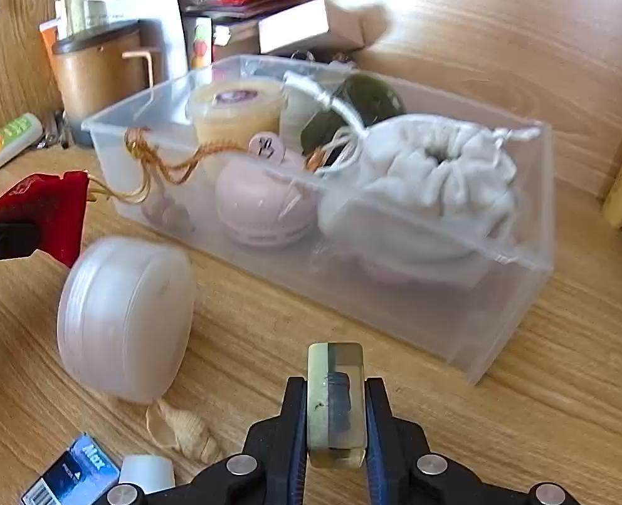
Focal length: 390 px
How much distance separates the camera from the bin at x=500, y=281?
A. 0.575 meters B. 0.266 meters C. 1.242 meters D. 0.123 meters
D.
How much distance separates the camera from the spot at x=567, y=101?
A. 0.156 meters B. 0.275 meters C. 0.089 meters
B.
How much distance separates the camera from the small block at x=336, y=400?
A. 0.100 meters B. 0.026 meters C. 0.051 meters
A.
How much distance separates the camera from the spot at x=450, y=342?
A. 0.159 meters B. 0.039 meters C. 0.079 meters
A.
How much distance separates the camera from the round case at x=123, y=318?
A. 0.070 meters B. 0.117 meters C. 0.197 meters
B.
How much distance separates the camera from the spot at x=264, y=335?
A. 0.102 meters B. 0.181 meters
B.
